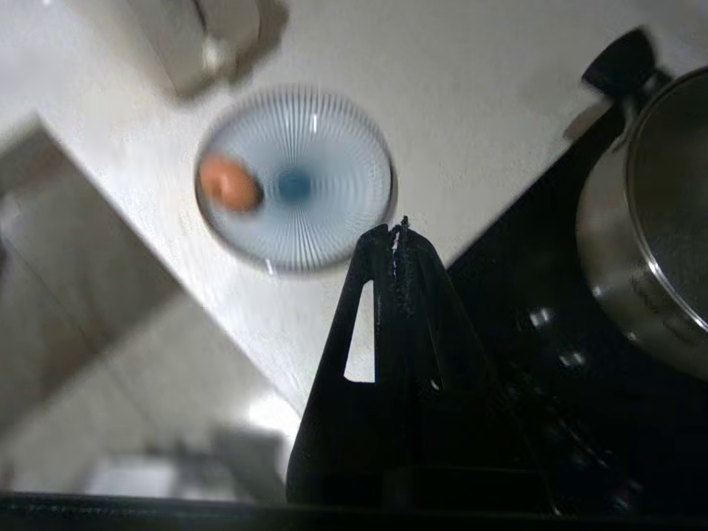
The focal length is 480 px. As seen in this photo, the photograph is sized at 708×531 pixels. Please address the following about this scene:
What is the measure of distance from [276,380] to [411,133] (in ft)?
0.891

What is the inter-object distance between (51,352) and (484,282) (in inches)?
46.14

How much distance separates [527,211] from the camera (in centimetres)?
45.8

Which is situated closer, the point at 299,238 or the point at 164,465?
the point at 299,238

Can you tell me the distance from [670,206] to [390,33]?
0.331 meters

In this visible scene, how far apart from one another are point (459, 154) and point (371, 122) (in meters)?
0.098

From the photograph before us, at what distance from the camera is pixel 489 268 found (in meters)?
0.440

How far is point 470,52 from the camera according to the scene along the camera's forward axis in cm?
51.8

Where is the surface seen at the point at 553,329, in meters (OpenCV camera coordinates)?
(0.176, 0.056, 0.425)

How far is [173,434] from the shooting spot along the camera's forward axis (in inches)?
45.33

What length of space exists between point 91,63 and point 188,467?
0.772 meters

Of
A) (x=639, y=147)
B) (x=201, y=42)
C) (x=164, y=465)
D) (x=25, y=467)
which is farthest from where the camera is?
(x=25, y=467)

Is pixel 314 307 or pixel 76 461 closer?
pixel 314 307

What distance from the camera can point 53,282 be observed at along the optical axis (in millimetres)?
1233

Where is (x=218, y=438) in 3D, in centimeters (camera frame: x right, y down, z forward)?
(-33.0, 41.9, 115.4)

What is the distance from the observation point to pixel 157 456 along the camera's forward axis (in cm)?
113.5

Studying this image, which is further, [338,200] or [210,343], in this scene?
[210,343]

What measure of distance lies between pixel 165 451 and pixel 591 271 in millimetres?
1079

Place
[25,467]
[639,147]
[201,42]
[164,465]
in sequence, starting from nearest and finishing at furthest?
[639,147]
[201,42]
[164,465]
[25,467]

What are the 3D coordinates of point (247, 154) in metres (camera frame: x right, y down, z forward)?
(-0.101, -0.105, 0.450)

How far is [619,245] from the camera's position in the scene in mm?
357

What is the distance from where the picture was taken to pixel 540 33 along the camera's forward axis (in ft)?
1.739

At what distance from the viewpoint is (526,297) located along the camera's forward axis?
432mm
